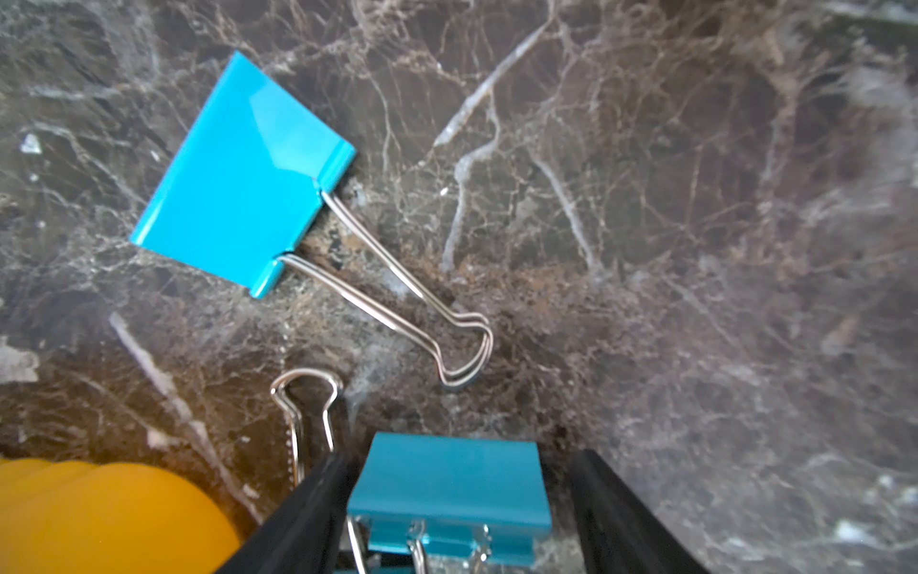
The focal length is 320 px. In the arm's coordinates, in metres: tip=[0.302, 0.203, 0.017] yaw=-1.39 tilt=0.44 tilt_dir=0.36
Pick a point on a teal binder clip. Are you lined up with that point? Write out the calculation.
Teal binder clip: at (259, 164)
Where the gripper would land: (457, 471)
Error right in the picture ≈ -0.051 m
Error up in the picture ≈ 0.081 m
Picture right, in the arm's axes = (cos(yaw), sin(yaw)) = (cos(-1.39), sin(-1.39)) = (0.180, -0.984)
Picture up, in the arm's axes = (-sin(yaw), cos(yaw)) = (0.984, 0.180)
Move = error right * picture right + error up * picture up = -0.051 * (0.180, -0.984) + 0.081 * (0.984, 0.180) = (0.071, 0.065) m
Target = tip + move = (0.302, 0.203) + (0.071, 0.065) = (0.373, 0.268) m
Length of the move = sqrt(0.071^2 + 0.065^2) = 0.096 m
Lined up (within 0.02 m)? 0.096 >= 0.02, so no
